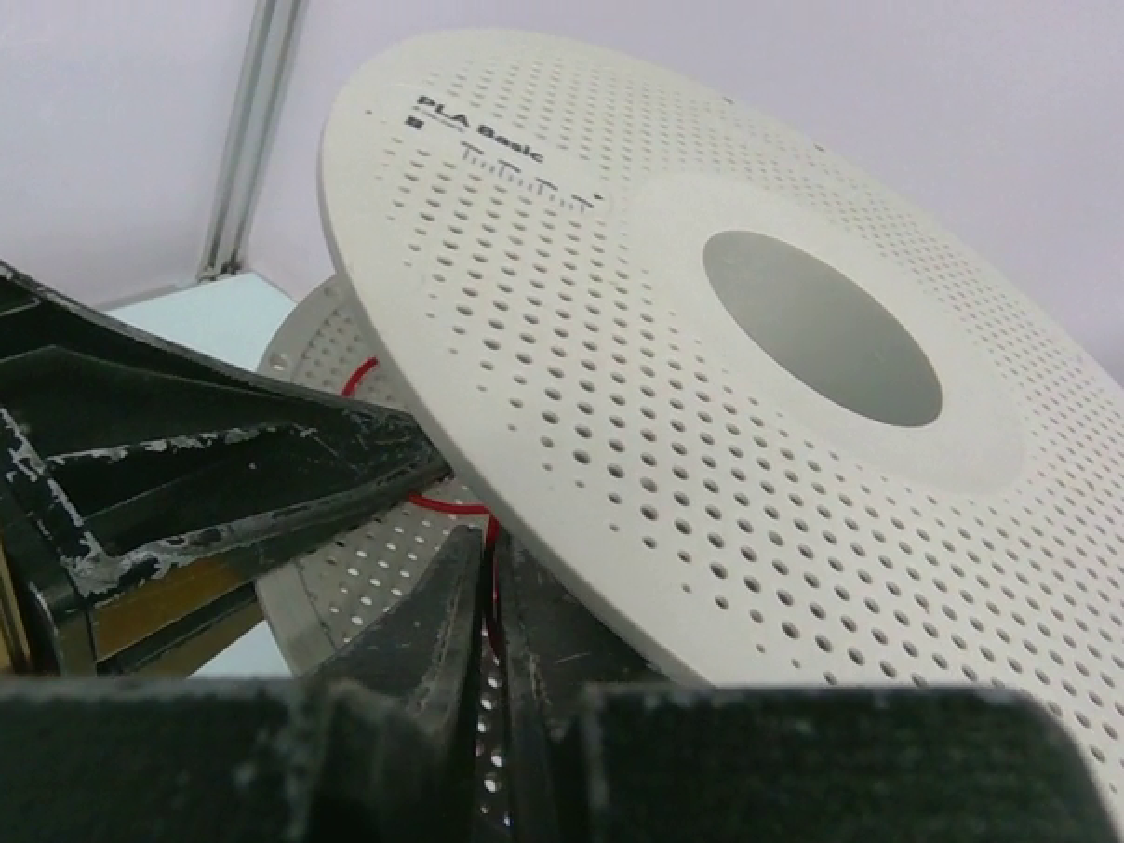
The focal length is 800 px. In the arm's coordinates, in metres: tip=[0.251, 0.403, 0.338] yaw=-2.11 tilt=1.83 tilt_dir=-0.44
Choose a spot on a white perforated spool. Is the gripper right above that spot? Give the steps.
White perforated spool: pixel (799, 544)
Where the gripper would land: (487, 541)
Offset right in the image ≈ 0.030 m
Offset up in the image ≈ -0.032 m
Image right, in the arm's axes = (cos(yaw), sin(yaw)) = (cos(-2.11), sin(-2.11)) = (-0.513, -0.858)
Image up, in the arm's axes = (-sin(yaw), cos(yaw)) = (0.858, -0.513)
Move = offset right × image right + offset up × image up = 0.030 × (-0.513, -0.858) + (-0.032) × (0.858, -0.513) = (-0.043, -0.009) m
New position = tip + move = (0.251, 0.403) + (-0.043, -0.009) = (0.208, 0.394) m
Distance to move = √((-0.043)² + (-0.009)²) = 0.044 m
Lined up (within 0.02 m)? 0.044 ≥ 0.02, so no
